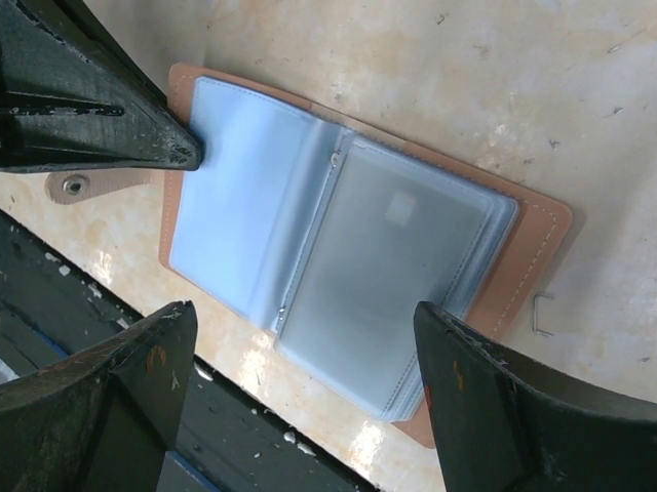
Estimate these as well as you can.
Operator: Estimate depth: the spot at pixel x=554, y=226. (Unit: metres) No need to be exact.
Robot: Its depth is about 0.14 m.
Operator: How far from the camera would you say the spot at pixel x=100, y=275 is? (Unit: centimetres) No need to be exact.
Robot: Estimated at 27 cm.
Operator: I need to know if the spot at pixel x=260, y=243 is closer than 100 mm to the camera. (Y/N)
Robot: N
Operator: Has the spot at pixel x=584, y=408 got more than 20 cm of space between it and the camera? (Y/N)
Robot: N
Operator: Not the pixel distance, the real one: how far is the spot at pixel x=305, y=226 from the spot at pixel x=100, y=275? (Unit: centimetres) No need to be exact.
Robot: Close to 16 cm.
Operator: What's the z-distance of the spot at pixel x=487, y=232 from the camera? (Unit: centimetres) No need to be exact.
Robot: It's 14 cm away.
